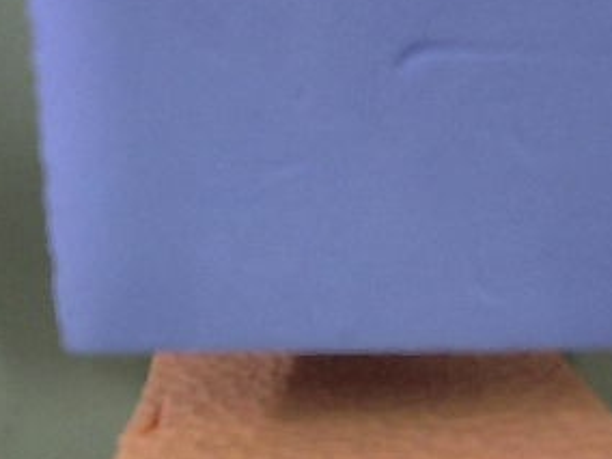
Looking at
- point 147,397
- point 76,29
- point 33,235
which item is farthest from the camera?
point 33,235

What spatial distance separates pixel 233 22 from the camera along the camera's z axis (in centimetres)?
9.0

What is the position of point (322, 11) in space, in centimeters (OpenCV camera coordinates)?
(0.1, -2.0, 9.0)

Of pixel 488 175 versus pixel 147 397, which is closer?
pixel 488 175

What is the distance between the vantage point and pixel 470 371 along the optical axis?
127mm

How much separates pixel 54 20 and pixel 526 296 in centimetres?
5.2

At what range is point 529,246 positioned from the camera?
98mm

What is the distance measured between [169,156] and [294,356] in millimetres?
47

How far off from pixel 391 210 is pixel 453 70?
0.047 feet

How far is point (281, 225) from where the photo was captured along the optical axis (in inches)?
3.79

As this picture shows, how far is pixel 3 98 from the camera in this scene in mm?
153

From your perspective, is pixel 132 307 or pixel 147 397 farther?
pixel 147 397

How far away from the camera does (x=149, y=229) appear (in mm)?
96

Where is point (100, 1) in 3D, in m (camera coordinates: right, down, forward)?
(-0.018, -0.020, 0.089)

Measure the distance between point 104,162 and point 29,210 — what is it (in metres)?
0.070

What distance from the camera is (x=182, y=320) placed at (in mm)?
99

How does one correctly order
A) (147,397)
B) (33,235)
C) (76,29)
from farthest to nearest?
(33,235) > (147,397) > (76,29)

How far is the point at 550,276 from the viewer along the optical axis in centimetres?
9.9

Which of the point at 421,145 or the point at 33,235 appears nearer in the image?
the point at 421,145

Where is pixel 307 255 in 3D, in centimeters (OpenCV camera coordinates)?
(0.0, 0.2, 9.7)

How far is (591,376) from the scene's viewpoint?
171 mm
